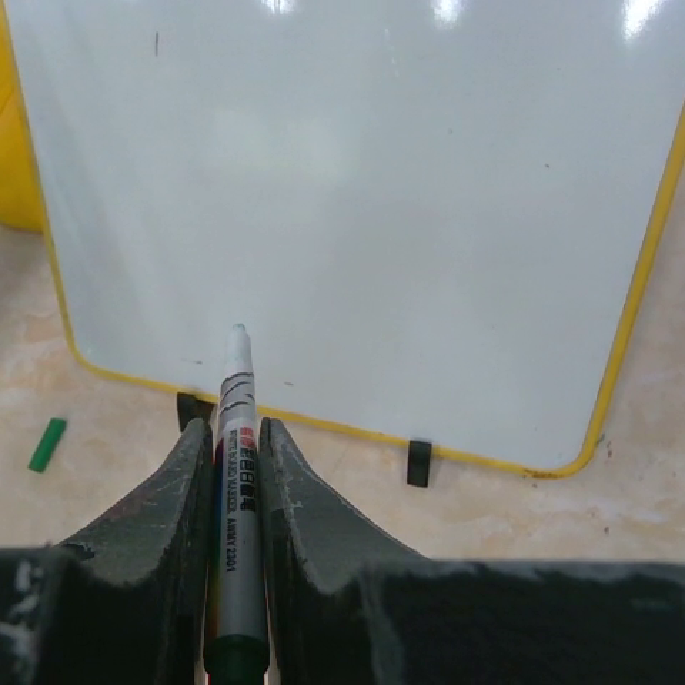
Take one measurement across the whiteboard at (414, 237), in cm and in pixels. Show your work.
Physical size ≈ 34.4 cm
Opposite edges: (50, 237), (657, 237)
Apparent size = 657 - 50 = 607 px
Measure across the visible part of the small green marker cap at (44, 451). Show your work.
Physical size ≈ 4.2 cm
Opposite edges: (35, 471), (60, 418)
Apparent size = √((60 - 35)² + (471 - 418)²) = 59 px
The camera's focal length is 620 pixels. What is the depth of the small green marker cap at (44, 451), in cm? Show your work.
Depth = focal length · physical size / apparent size = 620 · 4.2 / 59 = 44.1 cm
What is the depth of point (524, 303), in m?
0.305
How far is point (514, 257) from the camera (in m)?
0.296
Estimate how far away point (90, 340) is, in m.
0.445
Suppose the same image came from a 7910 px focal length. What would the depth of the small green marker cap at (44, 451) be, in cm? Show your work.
Depth = focal length · physical size / apparent size = 7910 · 4.2 / 59 = 563.1 cm
